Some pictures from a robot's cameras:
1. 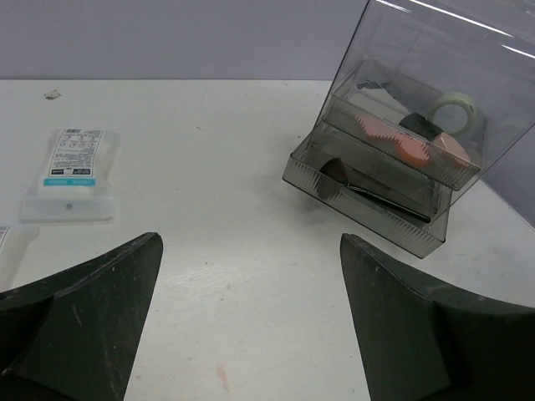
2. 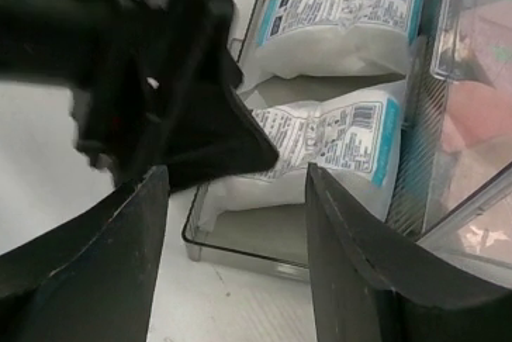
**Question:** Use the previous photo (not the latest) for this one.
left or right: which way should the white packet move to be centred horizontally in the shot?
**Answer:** right

